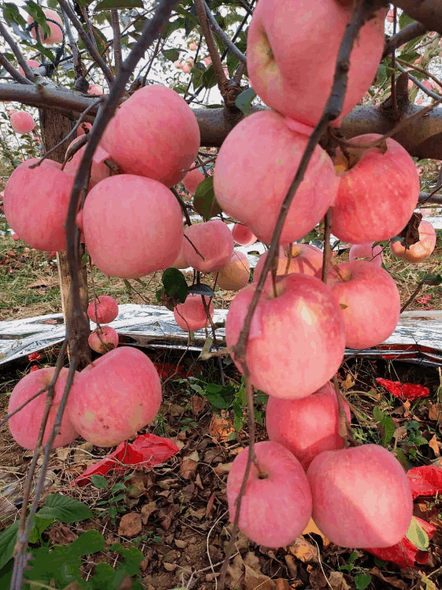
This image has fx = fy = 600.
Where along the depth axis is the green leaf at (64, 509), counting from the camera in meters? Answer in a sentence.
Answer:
I'd estimate 0.716 m.
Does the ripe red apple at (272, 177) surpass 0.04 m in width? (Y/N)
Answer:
Y
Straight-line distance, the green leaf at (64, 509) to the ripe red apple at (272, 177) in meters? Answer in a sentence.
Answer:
The distance is about 0.506 m.
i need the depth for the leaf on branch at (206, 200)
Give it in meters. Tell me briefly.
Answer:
Looks like 0.640 m.
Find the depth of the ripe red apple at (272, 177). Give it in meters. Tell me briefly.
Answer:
About 0.407 m from the camera.
